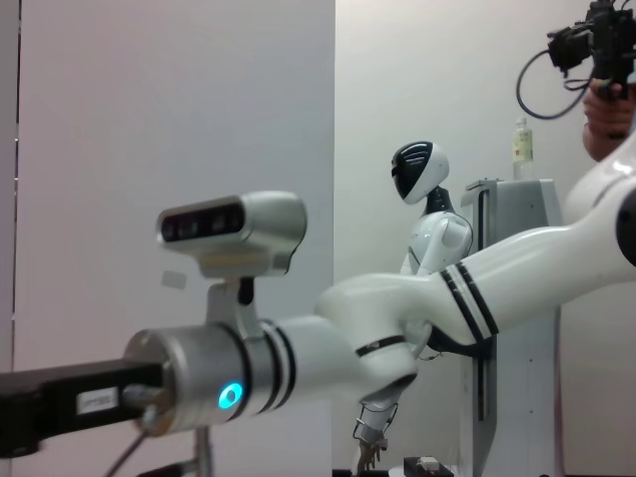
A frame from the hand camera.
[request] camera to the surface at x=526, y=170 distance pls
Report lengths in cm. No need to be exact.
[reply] 201cm
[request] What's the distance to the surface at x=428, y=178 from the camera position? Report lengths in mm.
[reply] 2071mm
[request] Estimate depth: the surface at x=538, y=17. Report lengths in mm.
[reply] 2588mm
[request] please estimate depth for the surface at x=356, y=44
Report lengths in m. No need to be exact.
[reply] 2.58m
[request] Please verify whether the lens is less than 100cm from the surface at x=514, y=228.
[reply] no
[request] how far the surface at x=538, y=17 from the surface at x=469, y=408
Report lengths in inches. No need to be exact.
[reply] 64in
